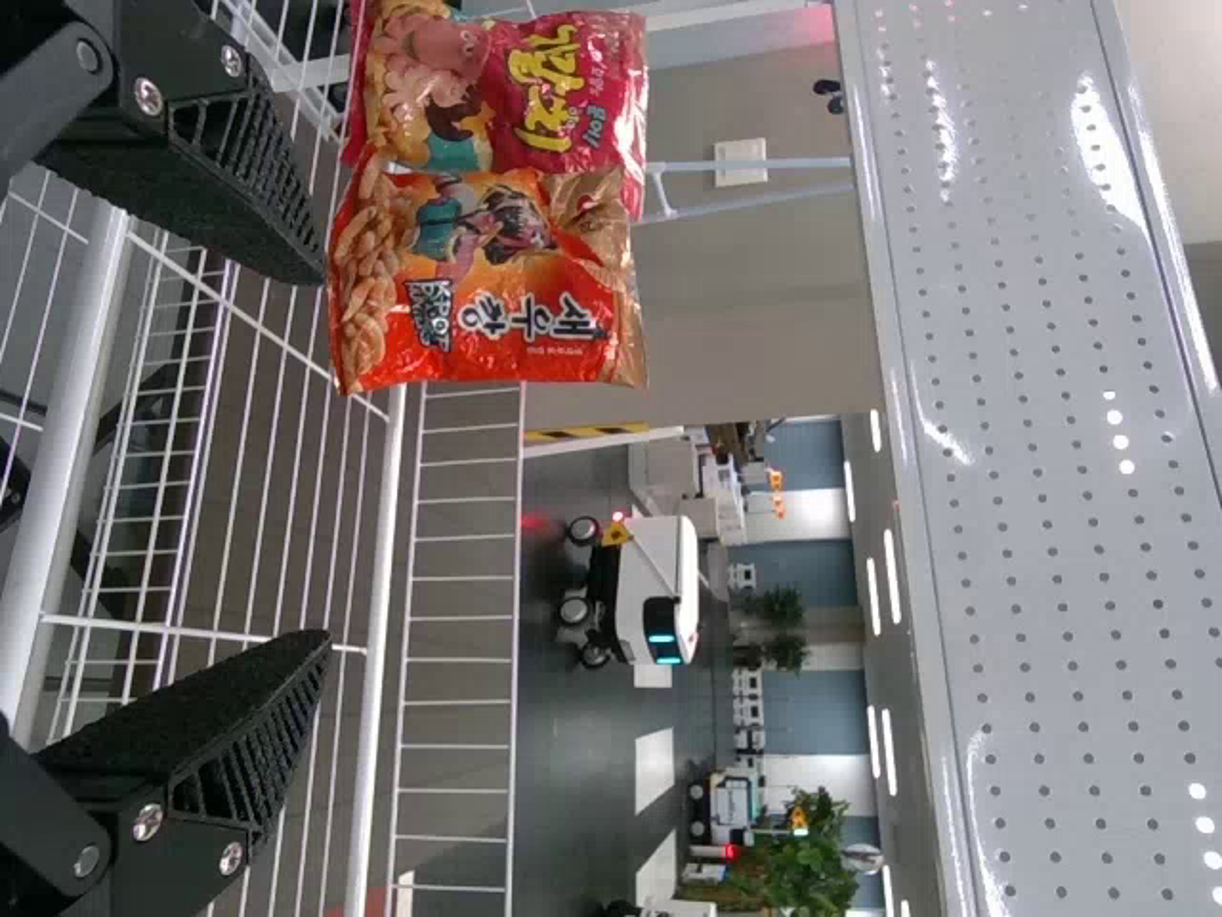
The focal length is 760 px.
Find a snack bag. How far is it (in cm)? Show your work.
Position in the image: (482, 276)
Opposite edges: (482, 173), (488, 380)
Size in the image = √((488 - 482)² + (380 - 173)²) = 207 px
Real size ≈ 13.8 cm
Distance = focal length × real size / size in the image = 760 × 13.8 / 207 = 50.7 cm
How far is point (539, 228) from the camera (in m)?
0.494
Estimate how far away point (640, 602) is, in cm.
378.2
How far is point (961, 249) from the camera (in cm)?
50.1
